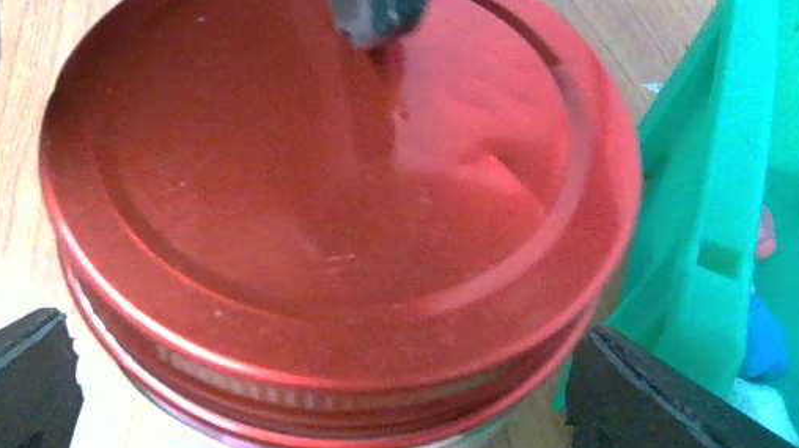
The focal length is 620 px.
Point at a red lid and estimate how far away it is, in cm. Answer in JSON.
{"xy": [398, 165], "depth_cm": 6.2}
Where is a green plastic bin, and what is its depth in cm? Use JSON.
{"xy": [733, 126], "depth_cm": 12.4}
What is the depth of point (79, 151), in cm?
6.3
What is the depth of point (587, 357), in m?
0.089
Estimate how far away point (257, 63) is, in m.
0.071
